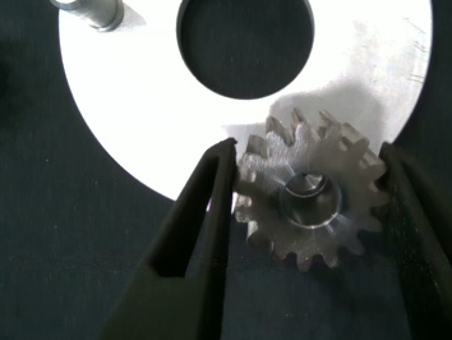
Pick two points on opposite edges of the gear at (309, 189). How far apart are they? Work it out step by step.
Physical size ≈ 4.1 cm
Endpoints: (243, 156), (380, 224)
Size in pixels = √((380 - 243)² + (224 - 156)²) = 153 px
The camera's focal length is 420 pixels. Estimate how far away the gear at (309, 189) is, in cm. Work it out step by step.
Depth = focal length · physical size / size in pixels = 420 · 4.1 / 153 = 11.3 cm
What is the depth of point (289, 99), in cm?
15.7
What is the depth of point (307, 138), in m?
0.107
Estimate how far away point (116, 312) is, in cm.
7.0
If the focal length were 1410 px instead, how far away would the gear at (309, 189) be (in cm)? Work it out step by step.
Depth = focal length · physical size / size in pixels = 1410 · 4.1 / 153 = 37.8 cm
